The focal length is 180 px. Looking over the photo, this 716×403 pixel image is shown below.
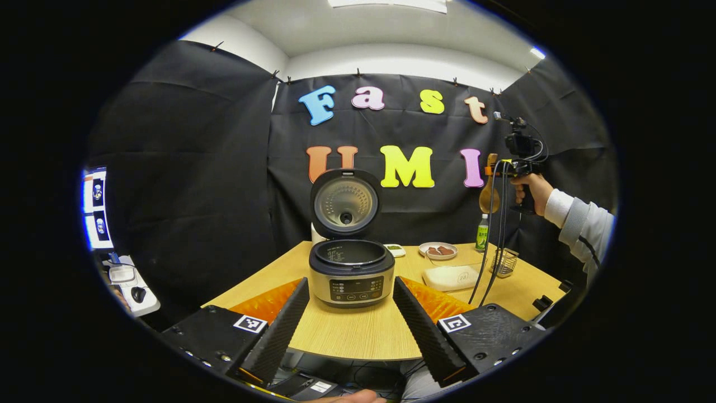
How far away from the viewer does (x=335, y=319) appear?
329 mm

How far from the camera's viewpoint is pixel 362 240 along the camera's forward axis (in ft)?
1.779

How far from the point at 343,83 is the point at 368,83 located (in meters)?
0.183

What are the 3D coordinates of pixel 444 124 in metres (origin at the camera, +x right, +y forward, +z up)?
(0.596, 1.006, 0.625)

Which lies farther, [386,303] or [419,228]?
[419,228]

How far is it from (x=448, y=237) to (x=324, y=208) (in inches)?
35.47

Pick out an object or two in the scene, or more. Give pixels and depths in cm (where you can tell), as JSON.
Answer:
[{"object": "wire chopstick holder", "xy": [504, 262]}, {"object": "white container", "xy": [450, 277], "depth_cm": 43.4}, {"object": "table", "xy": [358, 330], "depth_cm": 28.9}, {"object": "rice cooker", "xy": [351, 274], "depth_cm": 34.9}]

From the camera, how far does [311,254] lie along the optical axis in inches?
16.92

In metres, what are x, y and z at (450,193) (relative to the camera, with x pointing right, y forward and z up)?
(0.582, 1.025, 0.079)

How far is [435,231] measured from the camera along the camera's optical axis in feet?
3.465

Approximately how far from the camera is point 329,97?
0.997 metres

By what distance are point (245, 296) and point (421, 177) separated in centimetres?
110.3

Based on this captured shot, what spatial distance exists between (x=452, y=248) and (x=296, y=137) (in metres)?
1.172

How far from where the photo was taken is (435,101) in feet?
3.212

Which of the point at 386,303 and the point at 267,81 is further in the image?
the point at 267,81

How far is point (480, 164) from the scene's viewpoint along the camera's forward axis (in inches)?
37.95

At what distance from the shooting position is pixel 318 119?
1.021m

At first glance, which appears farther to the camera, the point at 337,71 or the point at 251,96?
the point at 337,71
